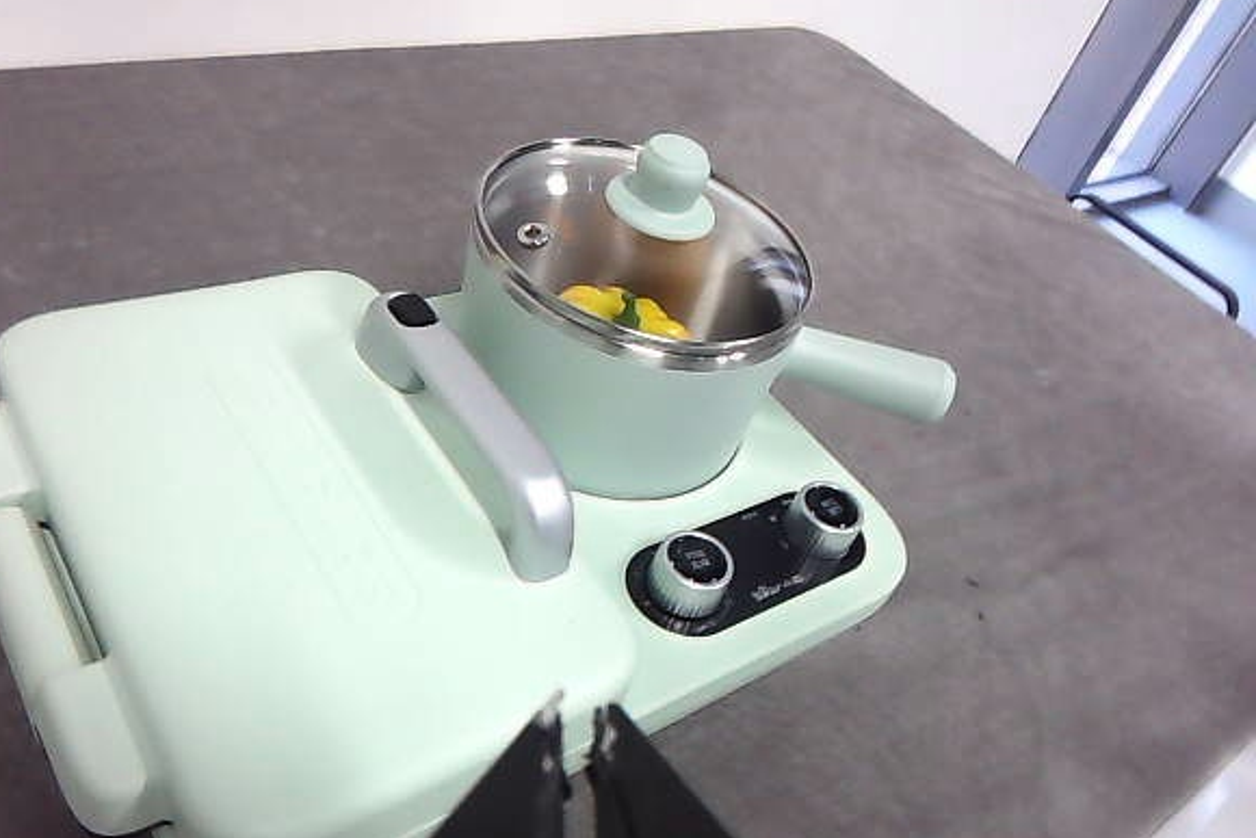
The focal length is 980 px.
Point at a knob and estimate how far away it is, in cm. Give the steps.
Pixel: (689, 568)
Opposite edges: (675, 616), (703, 534)
Apparent size = √((703 − 675)² + (616 − 534)²) = 87 px
Actual size ≈ 3.7 cm
Depth = focal length × actual size ÷ apparent size = 980 × 3.7 ÷ 87 = 41.7 cm
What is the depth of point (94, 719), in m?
0.302
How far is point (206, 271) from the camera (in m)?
0.576
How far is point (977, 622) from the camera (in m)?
0.536
